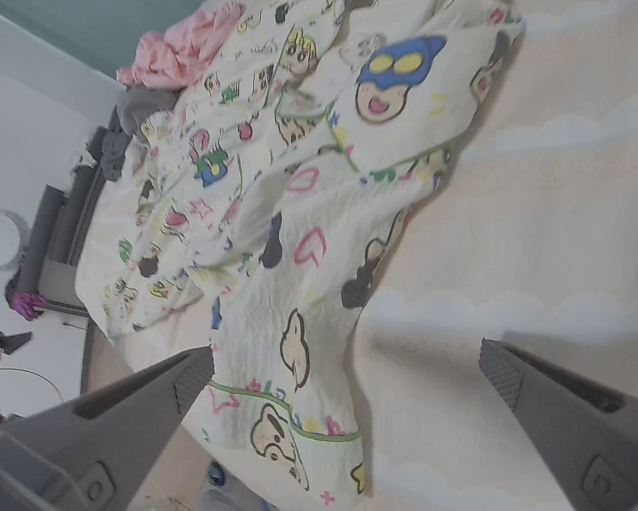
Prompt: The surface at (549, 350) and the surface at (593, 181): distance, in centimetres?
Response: That's roughly 6.7cm.

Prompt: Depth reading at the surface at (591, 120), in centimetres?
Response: It's about 7.9cm away.

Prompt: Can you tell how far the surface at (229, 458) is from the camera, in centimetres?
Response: The surface at (229, 458) sits about 18.8cm away.

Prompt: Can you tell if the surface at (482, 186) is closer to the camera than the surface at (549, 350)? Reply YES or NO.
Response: NO

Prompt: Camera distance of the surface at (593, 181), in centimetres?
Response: Roughly 7.9cm from the viewpoint.

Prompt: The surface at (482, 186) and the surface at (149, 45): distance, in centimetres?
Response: Estimated: 71.3cm.

